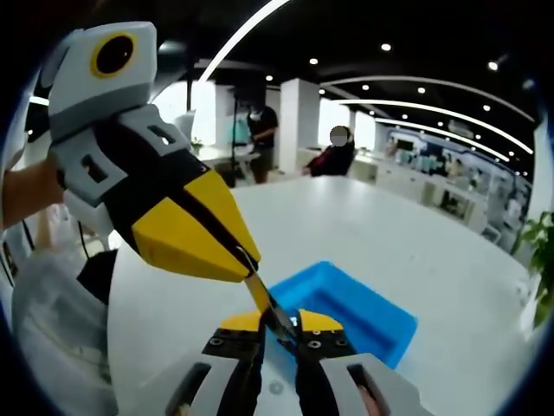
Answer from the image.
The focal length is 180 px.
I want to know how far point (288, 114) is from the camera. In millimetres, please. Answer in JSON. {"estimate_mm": 3182}
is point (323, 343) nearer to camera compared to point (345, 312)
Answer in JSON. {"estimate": true}
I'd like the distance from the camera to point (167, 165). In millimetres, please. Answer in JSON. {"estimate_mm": 77}
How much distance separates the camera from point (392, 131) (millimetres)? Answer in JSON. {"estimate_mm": 4048}
